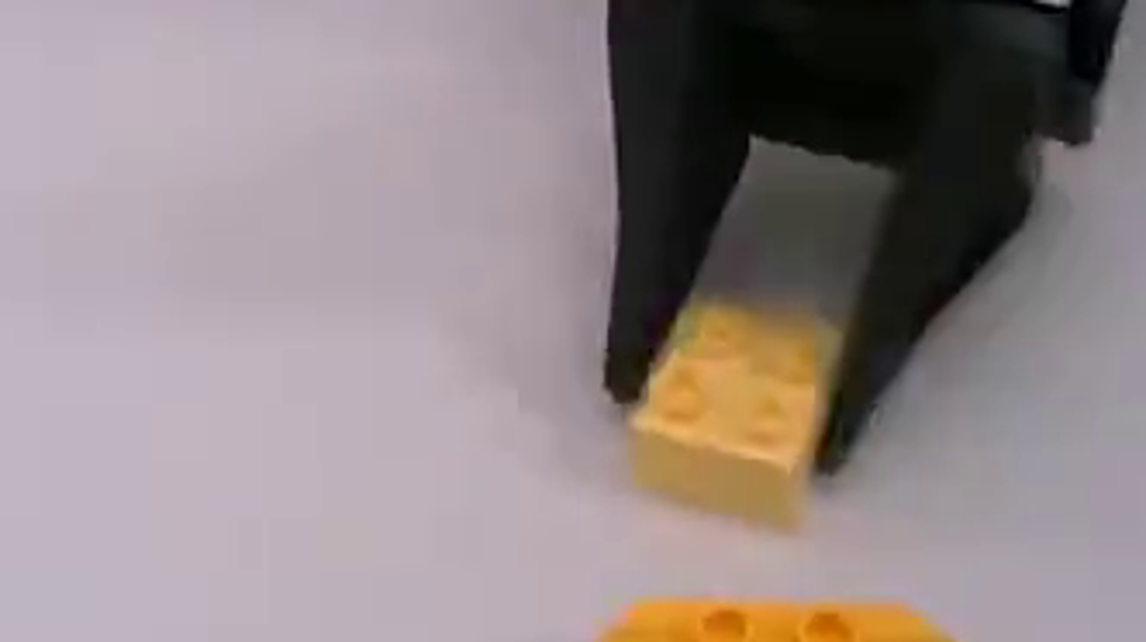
The yellow-orange block located at x=726, y=426 has a width of 3 centimetres.
From where the picture was taken, the yellow-orange block located at x=726, y=426 is about 25 centimetres away.
